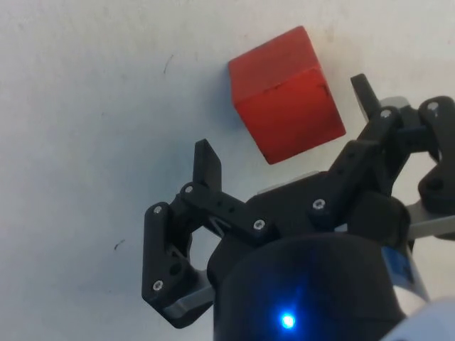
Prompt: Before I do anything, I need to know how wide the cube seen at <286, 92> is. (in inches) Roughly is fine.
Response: About 2 inches across.

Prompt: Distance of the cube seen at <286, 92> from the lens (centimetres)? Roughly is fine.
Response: 22 centimetres.

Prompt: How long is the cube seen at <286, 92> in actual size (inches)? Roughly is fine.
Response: It comes to about 3 inches.

